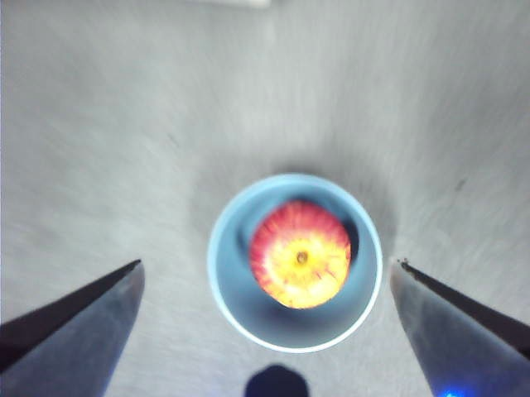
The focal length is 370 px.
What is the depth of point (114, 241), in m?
0.35
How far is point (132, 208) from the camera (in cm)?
35.7
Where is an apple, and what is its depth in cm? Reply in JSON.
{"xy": [301, 247], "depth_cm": 27.3}
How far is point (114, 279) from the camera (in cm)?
9.4
